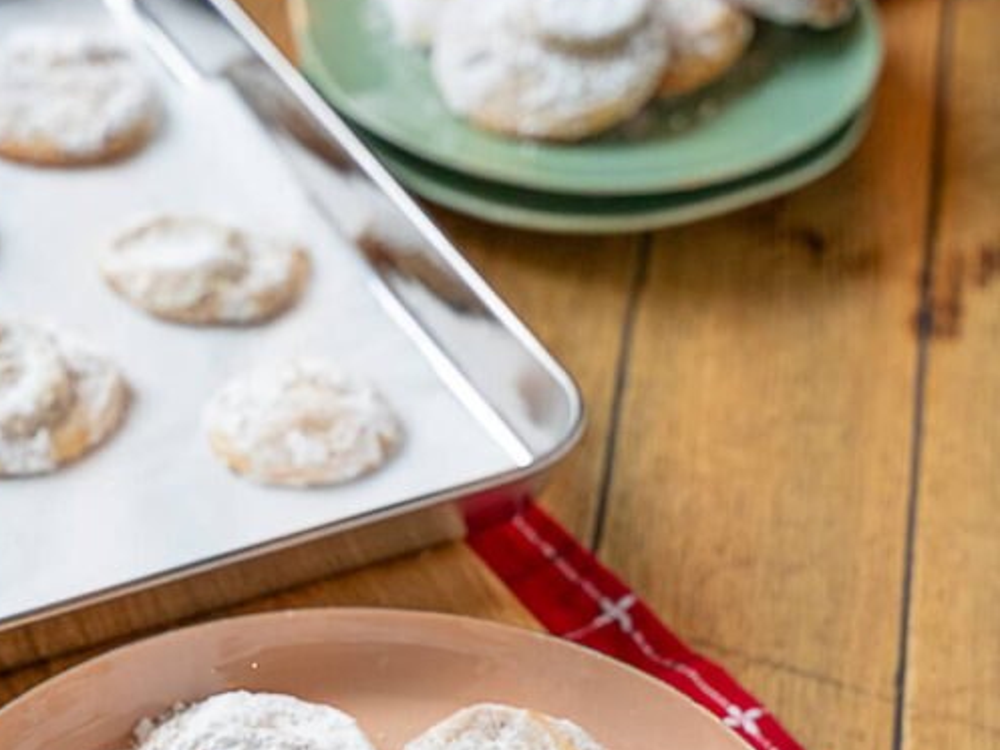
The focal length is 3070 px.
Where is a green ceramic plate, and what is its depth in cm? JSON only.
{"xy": [604, 163], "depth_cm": 93.9}
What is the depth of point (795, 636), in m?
0.842
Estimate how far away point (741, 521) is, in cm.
87.3
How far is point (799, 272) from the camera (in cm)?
95.3
